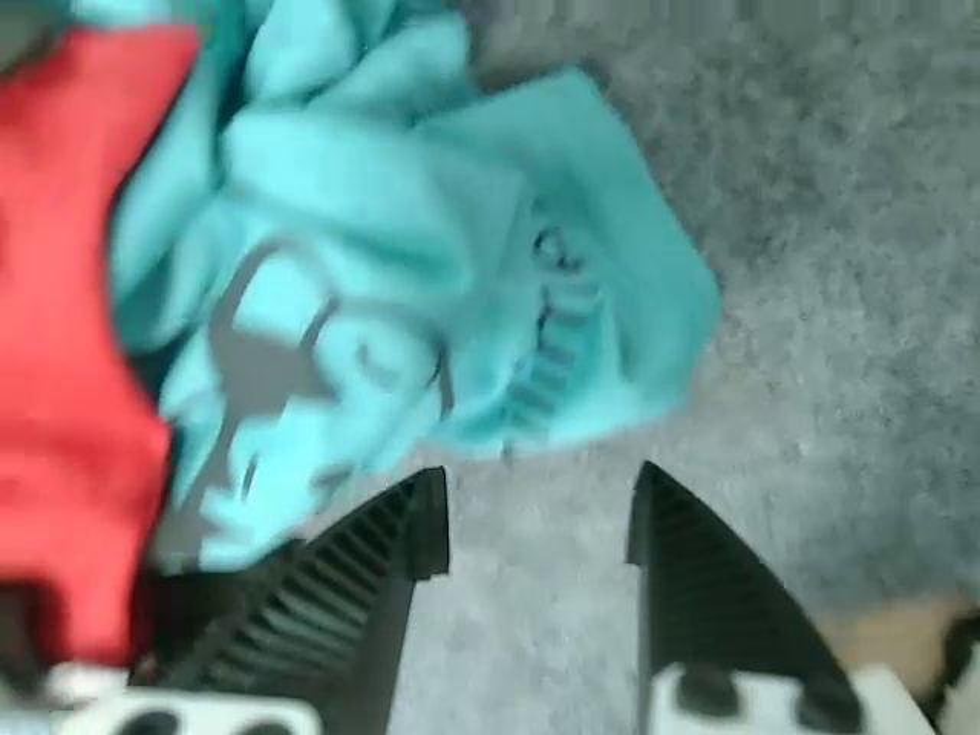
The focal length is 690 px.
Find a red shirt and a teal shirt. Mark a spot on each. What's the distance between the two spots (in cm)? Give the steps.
Red shirt: at (77, 307), depth ≈ 12.3 cm
Teal shirt: at (415, 293), depth ≈ 12.7 cm
Difference across the image ≈ 6.0 cm
Depth difference = 12.7 − 12.3 = 0.4 cm
Distance = √(difference across the image² + depth difference²) = √(6.0² + 0.4²) = 6.0 cm
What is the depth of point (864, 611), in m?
0.190
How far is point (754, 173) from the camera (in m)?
0.163
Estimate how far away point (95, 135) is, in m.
0.123
